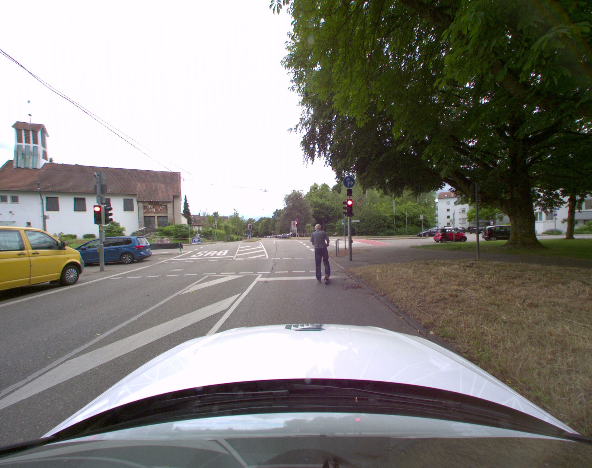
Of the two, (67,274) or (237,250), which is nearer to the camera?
(67,274)

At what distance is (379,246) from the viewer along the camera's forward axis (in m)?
21.8

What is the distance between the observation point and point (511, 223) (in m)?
11.9

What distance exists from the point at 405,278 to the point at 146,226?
154 ft

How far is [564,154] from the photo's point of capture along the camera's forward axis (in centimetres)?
1052

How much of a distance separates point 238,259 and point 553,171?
59.3 ft

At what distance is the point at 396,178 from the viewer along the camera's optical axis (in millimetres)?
15541

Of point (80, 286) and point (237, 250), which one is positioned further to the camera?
point (237, 250)

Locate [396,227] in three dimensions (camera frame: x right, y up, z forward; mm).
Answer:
(17985, 1084, 42341)

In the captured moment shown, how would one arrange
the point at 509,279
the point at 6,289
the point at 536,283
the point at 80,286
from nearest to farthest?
the point at 536,283 → the point at 509,279 → the point at 6,289 → the point at 80,286

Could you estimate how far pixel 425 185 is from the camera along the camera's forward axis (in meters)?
17.9

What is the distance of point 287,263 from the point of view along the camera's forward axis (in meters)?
12.3

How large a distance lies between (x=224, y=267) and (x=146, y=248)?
716 centimetres

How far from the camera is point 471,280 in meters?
5.10

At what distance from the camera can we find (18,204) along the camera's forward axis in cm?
3690

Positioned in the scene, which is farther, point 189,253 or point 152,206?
point 152,206

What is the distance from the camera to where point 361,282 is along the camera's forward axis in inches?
276

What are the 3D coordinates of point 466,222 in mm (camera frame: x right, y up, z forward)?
(46653, 3079, 64293)

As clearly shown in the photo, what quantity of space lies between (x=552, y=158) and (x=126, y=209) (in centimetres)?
6385

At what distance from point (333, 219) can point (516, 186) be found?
50.7 m

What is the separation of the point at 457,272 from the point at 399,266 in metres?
2.02

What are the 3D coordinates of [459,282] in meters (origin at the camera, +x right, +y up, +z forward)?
(3.44, -1.02, 4.95)

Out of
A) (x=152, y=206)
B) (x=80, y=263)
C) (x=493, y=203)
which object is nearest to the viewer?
(x=80, y=263)
